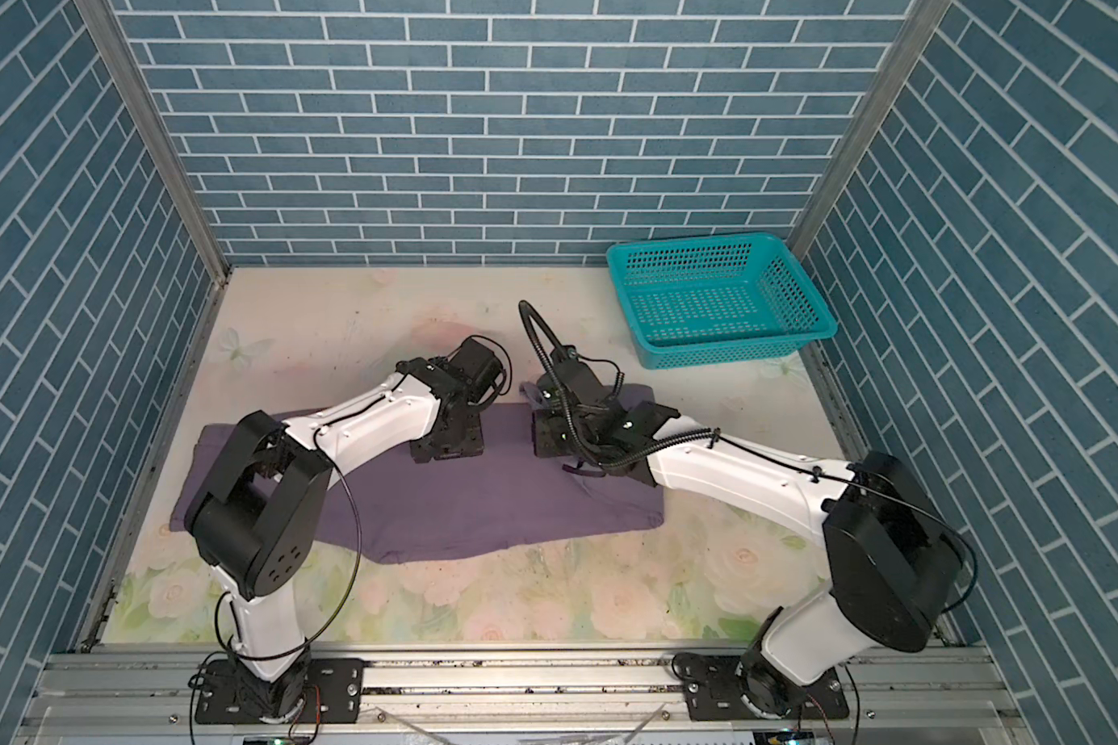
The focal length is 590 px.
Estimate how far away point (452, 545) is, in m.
0.856
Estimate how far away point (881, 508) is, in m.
0.504
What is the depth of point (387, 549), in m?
0.856
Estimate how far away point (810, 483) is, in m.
0.495
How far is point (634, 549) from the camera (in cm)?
87.5
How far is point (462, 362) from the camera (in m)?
0.750
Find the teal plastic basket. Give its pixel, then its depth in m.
(690, 317), 1.159 m
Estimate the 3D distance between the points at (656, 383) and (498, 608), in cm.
45.8
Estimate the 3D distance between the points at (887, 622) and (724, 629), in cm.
39.6
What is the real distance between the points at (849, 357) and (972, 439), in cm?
28.3
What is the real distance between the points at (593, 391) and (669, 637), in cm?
38.5
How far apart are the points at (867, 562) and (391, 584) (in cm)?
60.6
